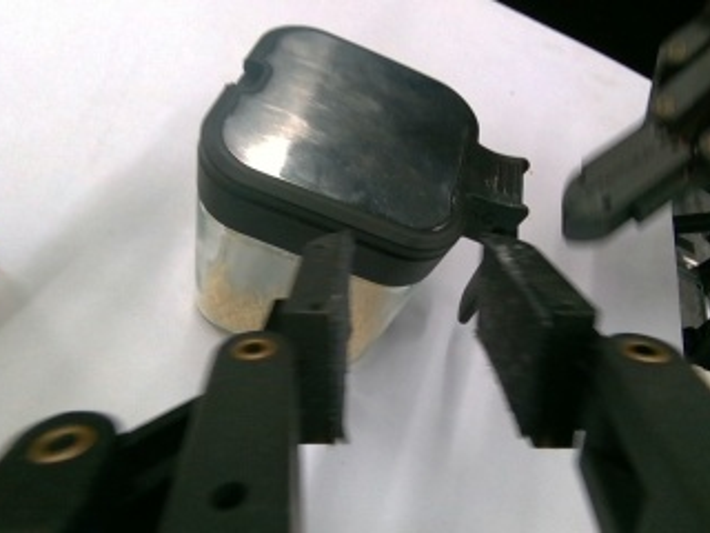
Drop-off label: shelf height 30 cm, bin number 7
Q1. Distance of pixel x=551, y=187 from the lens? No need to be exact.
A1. About 293 millimeters

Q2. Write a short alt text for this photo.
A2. A clear jar with a glossy black lid sits on a white surface in front of dark gripper fingers.

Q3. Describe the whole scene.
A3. A clear container with a shiny black lid stands on a white surface, with some tan, grainy material inside it. Dark gripper fingers with brass-coloured fittings reach in from the bottom, and another dark mechanical part comes in from the right. The top right corner of the view is black.

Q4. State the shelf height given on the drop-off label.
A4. 30 cm

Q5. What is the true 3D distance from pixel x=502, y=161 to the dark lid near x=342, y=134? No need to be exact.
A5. About 53 millimeters

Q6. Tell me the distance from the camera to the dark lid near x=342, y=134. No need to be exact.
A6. About 132 millimeters

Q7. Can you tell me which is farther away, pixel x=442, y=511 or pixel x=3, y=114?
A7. Pixel x=3, y=114

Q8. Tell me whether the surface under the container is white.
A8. Yes, the container is resting on a white surface.

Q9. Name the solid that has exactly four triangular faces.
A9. A tetrahedron

